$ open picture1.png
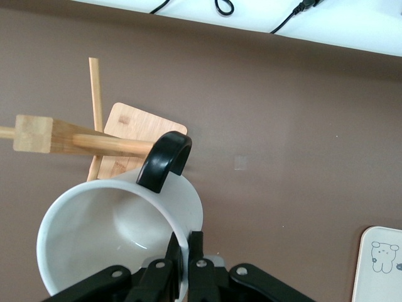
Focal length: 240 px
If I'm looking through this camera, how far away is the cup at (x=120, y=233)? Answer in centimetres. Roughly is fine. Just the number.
19
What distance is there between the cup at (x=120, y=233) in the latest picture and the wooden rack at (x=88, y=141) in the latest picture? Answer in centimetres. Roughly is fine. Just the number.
8
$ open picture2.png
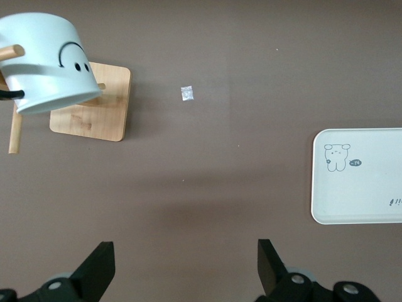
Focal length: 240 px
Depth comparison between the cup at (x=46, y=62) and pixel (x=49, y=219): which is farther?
pixel (x=49, y=219)
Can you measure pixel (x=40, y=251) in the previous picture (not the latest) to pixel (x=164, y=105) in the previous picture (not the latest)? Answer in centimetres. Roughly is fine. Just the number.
40
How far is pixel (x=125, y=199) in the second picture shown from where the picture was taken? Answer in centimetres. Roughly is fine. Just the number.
55
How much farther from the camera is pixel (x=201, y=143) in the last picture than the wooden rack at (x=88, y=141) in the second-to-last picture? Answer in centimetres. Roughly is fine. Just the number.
35
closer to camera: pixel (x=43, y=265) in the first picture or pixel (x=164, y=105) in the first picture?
pixel (x=43, y=265) in the first picture
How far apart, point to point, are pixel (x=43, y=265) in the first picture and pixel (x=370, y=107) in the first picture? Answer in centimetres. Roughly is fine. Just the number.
62
